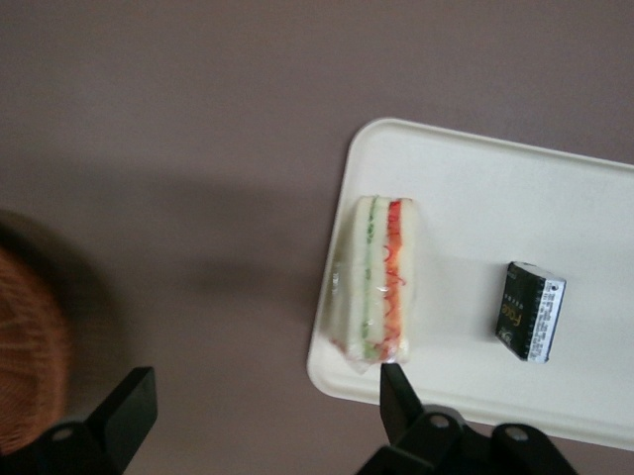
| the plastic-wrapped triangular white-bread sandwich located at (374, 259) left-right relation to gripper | Right |
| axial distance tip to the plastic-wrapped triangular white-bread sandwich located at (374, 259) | 0.144 m |
